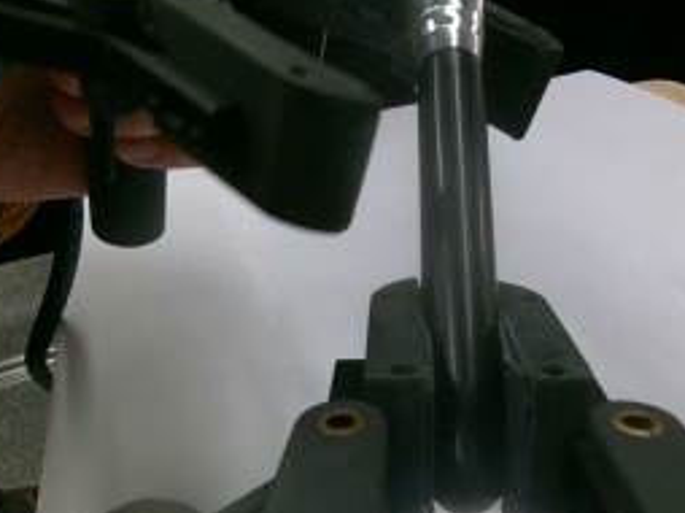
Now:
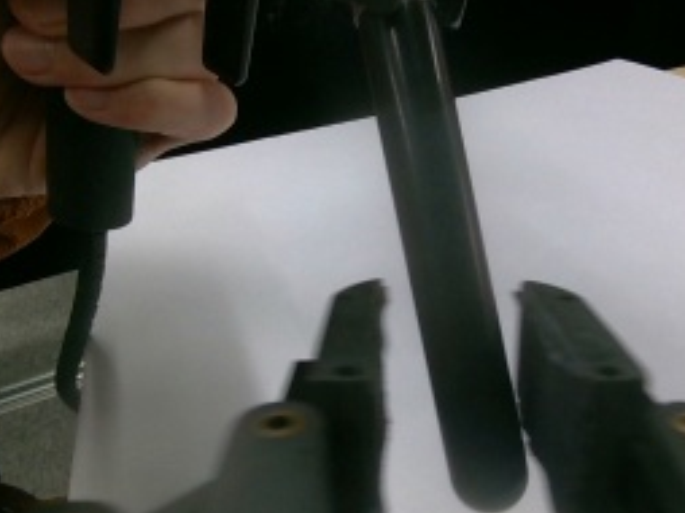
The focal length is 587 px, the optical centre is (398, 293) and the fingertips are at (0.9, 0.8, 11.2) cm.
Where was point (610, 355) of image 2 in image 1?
[559, 354]
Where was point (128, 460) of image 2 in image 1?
[98, 449]
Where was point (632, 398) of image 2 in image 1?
[577, 397]
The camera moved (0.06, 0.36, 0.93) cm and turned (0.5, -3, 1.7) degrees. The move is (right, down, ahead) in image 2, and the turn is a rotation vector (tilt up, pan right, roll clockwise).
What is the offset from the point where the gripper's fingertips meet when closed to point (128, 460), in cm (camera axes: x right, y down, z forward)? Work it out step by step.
Match in image 1: (98, 449)
Lens distortion: small, but the point shifts too little to triangulate reliably
Estimated depth: about 23.3 cm
Right of the camera = (x - centre x) * depth / focal length = (128 - 398) * 23.3 / 587 = -10.7 cm
Down from the camera = (y - centre y) * depth / focal length = (460 - 293) * 23.3 / 587 = 6.6 cm
From the fingertips = (right, down, depth) - fingertips = (-10.7, 6.6, 23.3) - (0.9, 0.8, 11.2) = (-11.6, 5.8, 12.1) cm
If I closed now, would that point be between the fingertips? no
